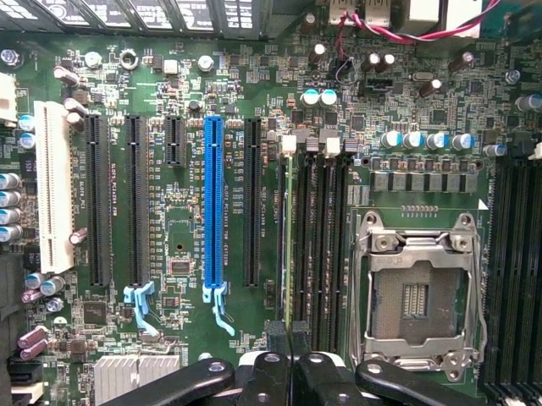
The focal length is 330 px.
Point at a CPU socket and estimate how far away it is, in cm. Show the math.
Pixel: (421, 296)
Edges: (367, 295), (481, 297)
Size in the image = √((481 - 367)² + (297 - 295)²) = 114 px
Real size ≈ 6.9 cm
Distance = focal length · real size / size in the image = 330 · 6.9 / 114 = 20.0 cm
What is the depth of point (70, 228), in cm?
17.6
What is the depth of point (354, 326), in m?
0.19
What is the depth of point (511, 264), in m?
0.19
